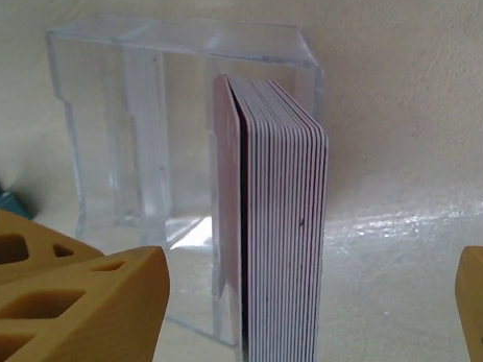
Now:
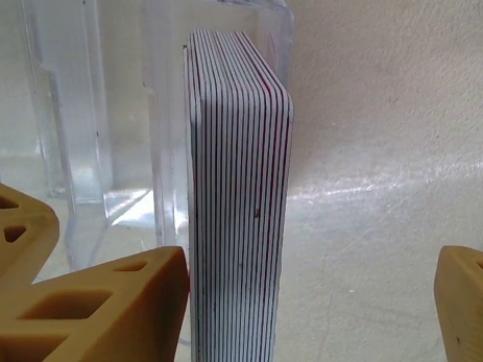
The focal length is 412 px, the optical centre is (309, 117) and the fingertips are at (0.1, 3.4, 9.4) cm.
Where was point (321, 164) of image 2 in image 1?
[354, 192]
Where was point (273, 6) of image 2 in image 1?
[308, 65]
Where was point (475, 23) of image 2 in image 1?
out of view
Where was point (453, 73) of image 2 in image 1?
[469, 109]
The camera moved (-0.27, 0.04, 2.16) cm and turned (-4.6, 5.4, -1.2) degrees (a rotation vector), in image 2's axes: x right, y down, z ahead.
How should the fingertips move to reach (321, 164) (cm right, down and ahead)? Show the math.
Same point in image 1: (354, 192)
Lens distortion: small
With the camera's turn undone = (354, 192) rotated by (4.6, -5.4, 1.2) degrees = (313, 158)
Disparity in x = 313 − 321 = -8 px, too small to triangulate
Estimated depth ≈ 16.0 cm
Right of the camera = (x − centre x) × depth ÷ focal length = (321 − 309) × 16.0 ÷ 412 = 0.5 cm
Down from the camera = (y − centre y) × depth ÷ focal length = (164 − 117) × 16.0 ÷ 412 = 1.8 cm
From the fingertips = (right, down, depth) − fingertips = (0.5, 1.8, 16.0) − (0.1, 3.4, 9.4) = (0.4, -1.6, 6.6) cm
Between the fingers? no
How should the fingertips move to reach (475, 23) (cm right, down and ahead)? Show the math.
Same point in image 1: out of view, so can't triangulate
Estimated depth ≈ 13.3 cm
Right of the camera = (x − centre x) × depth ÷ focal length = (475 − 309) × 13.3 ÷ 412 = 5.4 cm
Down from the camera = (y − centre y) × depth ÷ focal length = (23 − 117) × 13.3 ÷ 412 = -3.0 cm
From the fingertips = (right, down, depth) − fingertips = (5.4, -3.0, 13.3) − (0.1, 3.4, 9.4) = (5.3, -6.4, 3.9) cm
Between the fingers? no
